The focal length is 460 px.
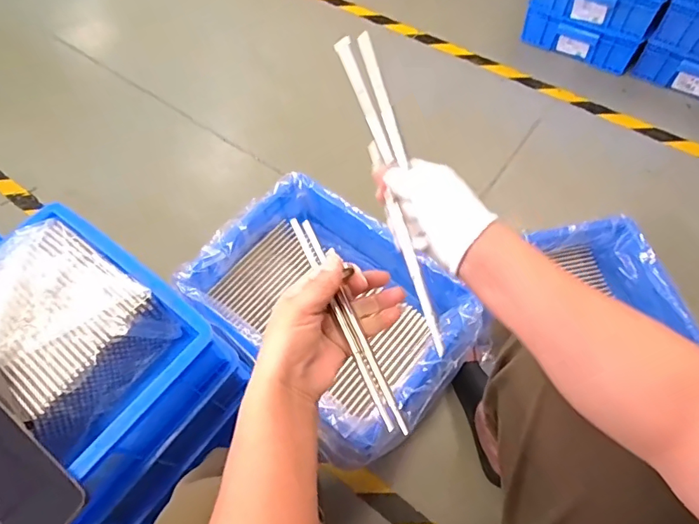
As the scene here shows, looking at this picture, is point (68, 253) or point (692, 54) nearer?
point (68, 253)

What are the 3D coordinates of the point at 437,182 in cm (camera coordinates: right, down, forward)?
(8.0, -7.3, 42.1)

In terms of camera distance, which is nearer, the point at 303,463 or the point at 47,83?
the point at 303,463

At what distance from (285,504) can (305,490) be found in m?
0.020

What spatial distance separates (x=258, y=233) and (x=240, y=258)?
57 mm

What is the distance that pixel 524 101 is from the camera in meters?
1.203

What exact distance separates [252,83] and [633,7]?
94.8 cm

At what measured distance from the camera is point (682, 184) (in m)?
1.116

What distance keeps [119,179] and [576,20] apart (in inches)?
46.22

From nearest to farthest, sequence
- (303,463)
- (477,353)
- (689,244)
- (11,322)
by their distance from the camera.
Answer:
(303,463)
(11,322)
(477,353)
(689,244)

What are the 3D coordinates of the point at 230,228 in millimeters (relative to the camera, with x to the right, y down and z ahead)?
(-206, -59, 799)

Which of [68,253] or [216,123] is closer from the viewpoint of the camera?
[68,253]

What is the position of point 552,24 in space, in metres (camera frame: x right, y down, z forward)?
(0.514, -0.603, 1.174)

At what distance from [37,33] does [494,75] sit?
1411 millimetres

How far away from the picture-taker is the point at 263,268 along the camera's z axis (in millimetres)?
848

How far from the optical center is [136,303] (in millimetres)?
530

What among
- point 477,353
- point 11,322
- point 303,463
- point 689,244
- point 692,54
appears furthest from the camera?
point 689,244

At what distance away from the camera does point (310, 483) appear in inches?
13.31

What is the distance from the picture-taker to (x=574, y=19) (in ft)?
3.745

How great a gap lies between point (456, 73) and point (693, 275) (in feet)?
2.751

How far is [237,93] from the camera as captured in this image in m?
1.270

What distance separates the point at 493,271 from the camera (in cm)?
38.8

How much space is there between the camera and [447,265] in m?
0.409
